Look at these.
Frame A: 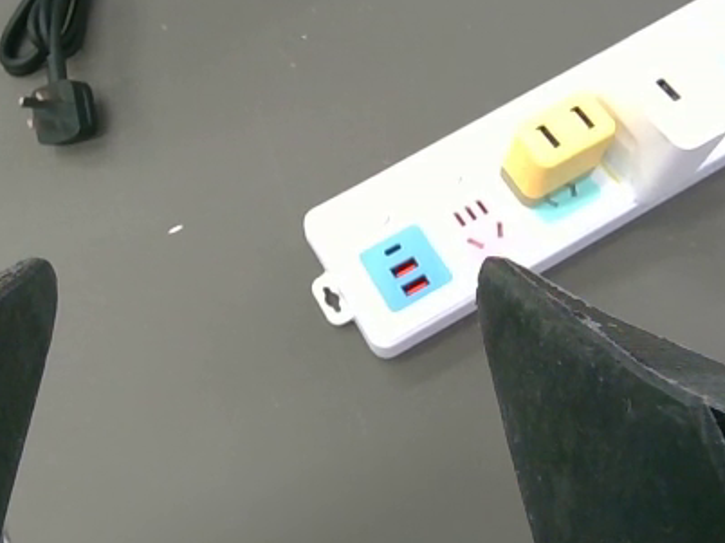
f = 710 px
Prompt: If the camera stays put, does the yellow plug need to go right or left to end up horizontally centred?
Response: left

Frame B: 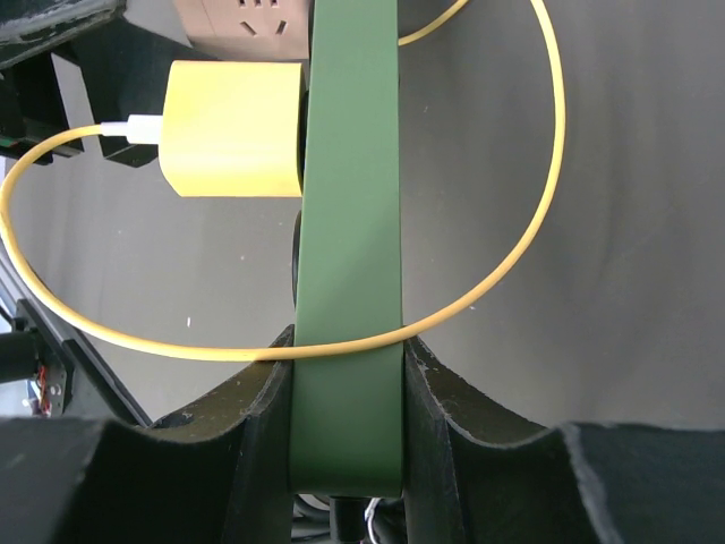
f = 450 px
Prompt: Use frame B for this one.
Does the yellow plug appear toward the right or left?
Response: left

